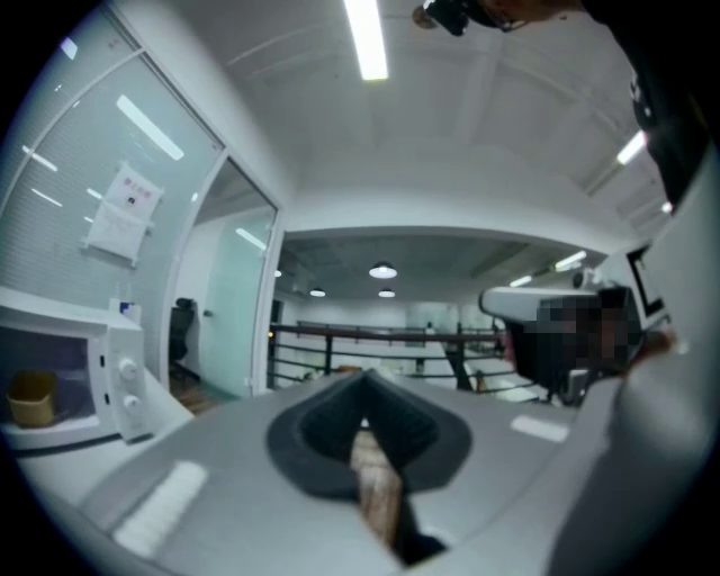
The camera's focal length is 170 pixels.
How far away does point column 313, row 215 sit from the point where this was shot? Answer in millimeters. 1995 millimeters
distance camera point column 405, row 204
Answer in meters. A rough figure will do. 1.84 meters
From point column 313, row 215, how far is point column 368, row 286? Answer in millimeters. 5109 millimeters
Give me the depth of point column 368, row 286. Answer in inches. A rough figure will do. 274 inches
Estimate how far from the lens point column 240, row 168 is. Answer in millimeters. 1175 millimeters
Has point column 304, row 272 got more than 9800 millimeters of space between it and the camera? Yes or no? no
